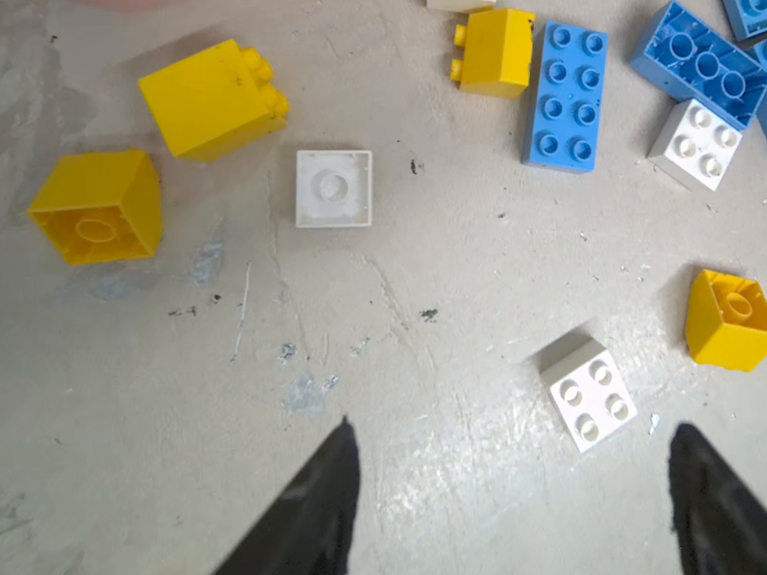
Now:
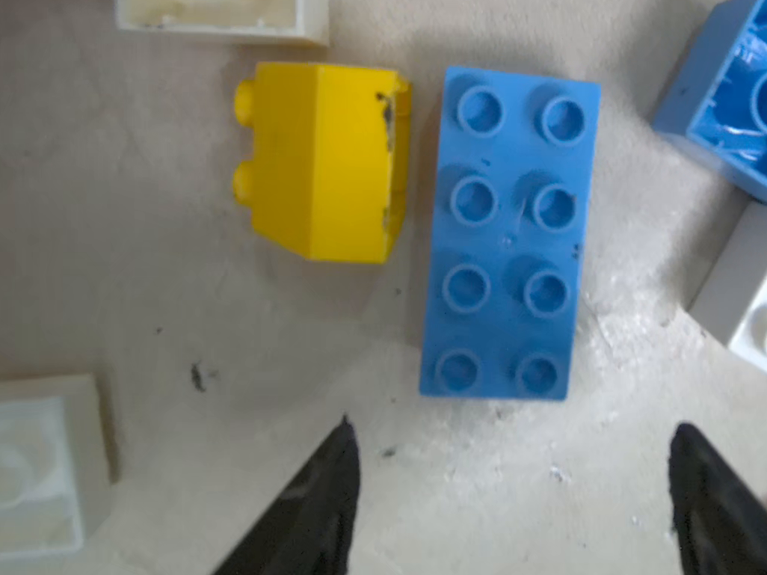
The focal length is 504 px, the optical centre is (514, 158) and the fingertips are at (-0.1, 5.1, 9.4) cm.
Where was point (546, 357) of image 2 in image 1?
[587, 143]
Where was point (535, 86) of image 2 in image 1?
[583, 31]
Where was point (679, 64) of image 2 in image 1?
[640, 39]
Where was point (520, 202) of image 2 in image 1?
[577, 76]
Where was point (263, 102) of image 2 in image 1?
[471, 30]
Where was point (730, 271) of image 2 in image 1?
[665, 132]
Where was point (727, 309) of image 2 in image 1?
[664, 143]
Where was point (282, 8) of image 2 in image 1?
out of view
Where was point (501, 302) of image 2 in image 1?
[568, 116]
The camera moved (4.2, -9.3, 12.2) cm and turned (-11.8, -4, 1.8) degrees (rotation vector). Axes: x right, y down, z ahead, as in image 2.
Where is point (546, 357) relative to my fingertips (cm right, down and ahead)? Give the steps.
In image 1: (587, 143)
Lens distortion: small
Corrected for the turn = (587, 143) rotated by (11.8, 4, -1.8) degrees = (624, 33)
Shift in y = 33 - 357 = -324 px
Pixels from centre = 33 - 158 = -125 px
Depth = (focal length * move down - pixels from centre * move ahead) / shift = (504 * (-9.3) - (-125) * 12.2) / (-324) = (-4687.2 - (-1525)) / (-324) = -3162.2 / (-324) = 9.8 cm
Right of the camera: about 0.6 cm
Down from the camera: about 3.6 cm
From the fingertips = (right, down, depth) - fingertips = (0.6, 3.6, 9.8) - (-0.1, 5.1, 9.4) = (0.7, -1.5, 0.4) cm
Between the fingers? maybe
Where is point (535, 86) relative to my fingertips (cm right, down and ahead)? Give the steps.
In image 1: (583, 31)
Lens distortion: small, but non-square pixels can throw off triangulation
Depth by eye: about 9.9 cm
Right of the camera = (x - centre x) * depth / focal length = (535 - 514) * 9.9 / 504 = 0.4 cm
Down from the camera = (y - centre y) * depth / focal length = (86 - 158) * 9.9 / 504 = -1.4 cm
From the fingertips = (right, down, depth) - fingertips = (0.4, -1.4, 9.9) - (-0.1, 5.1, 9.4) = (0.5, -6.5, 0.5) cm
Between the fingers? no
